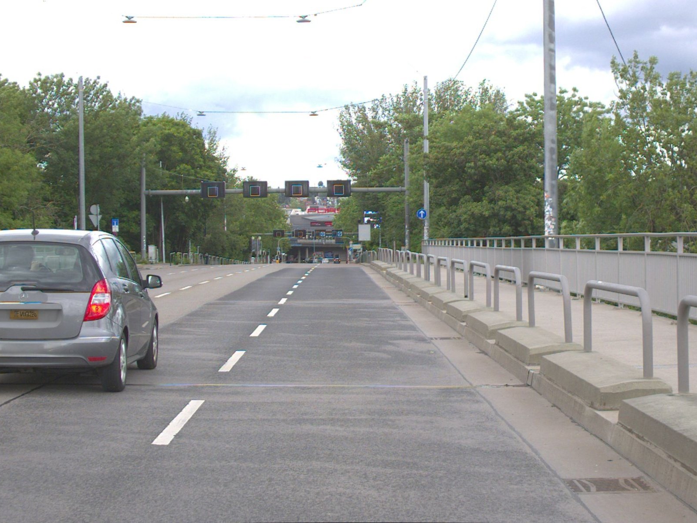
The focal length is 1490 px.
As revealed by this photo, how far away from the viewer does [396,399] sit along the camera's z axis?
1402cm

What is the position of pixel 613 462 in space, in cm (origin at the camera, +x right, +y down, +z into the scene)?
(180, 135, 1013)

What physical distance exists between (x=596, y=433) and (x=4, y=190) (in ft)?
179

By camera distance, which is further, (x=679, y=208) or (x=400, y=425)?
(x=679, y=208)

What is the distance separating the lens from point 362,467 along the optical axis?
9738mm

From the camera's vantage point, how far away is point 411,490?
8959 mm

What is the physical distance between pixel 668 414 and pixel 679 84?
86.2 feet

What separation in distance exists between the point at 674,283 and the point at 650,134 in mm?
14100

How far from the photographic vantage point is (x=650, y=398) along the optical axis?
11.5 m

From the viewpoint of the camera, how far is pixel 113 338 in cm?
1344

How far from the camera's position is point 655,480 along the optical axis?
9352 millimetres

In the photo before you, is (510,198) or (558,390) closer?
(558,390)

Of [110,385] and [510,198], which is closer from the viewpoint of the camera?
[110,385]

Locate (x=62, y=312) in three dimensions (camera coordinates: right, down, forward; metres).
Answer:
(-2.53, 0.45, 13.21)

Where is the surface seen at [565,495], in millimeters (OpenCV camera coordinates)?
(1286, 1376, 8841)

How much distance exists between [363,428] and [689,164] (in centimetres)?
2854

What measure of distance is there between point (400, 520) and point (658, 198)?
2922 cm

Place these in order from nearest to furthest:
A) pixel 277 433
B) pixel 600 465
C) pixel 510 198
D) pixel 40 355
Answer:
pixel 600 465
pixel 277 433
pixel 40 355
pixel 510 198

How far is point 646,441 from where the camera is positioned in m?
10.0

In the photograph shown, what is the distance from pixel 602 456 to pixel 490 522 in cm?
252

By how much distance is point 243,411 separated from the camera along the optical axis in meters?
12.9

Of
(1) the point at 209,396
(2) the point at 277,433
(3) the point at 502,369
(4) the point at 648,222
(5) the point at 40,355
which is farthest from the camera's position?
(4) the point at 648,222

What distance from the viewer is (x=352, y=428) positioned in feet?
38.9
